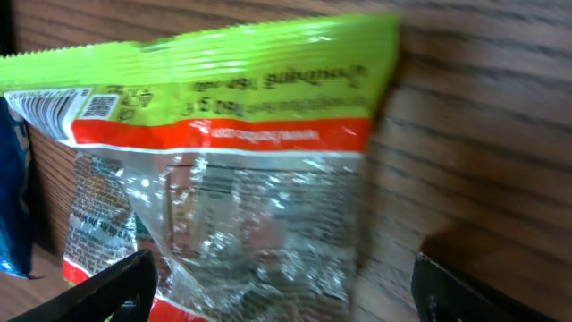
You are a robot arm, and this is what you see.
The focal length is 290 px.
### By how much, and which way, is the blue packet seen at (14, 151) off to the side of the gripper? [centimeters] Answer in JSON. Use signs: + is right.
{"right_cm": -16.0}

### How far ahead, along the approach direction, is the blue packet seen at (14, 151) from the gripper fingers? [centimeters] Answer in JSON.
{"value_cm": 8.4}

